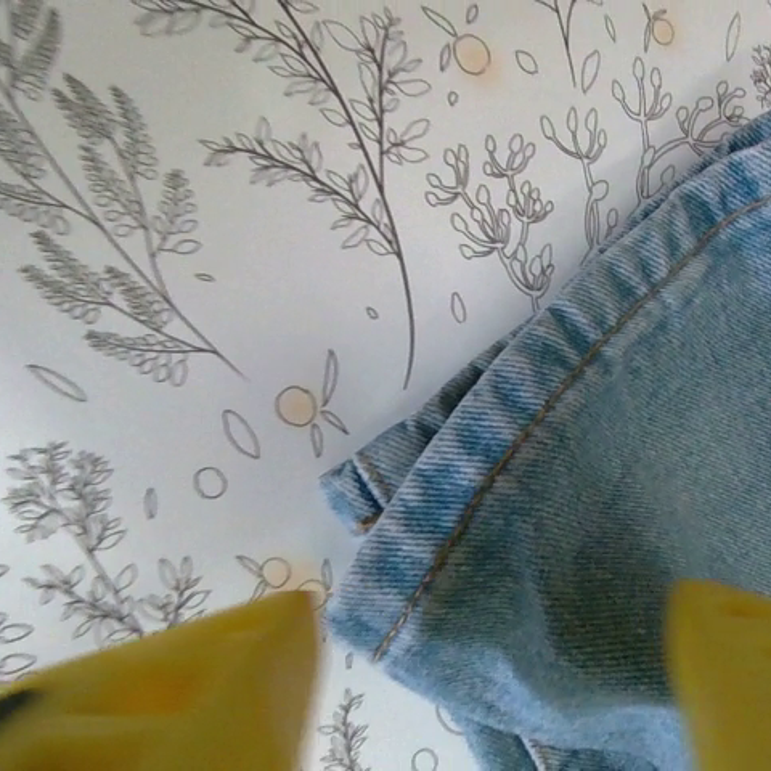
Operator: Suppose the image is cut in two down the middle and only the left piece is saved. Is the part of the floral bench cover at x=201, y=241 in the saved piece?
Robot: yes
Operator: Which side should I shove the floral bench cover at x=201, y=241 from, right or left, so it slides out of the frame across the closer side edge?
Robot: right
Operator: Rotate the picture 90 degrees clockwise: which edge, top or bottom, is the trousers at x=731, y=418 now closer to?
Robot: bottom
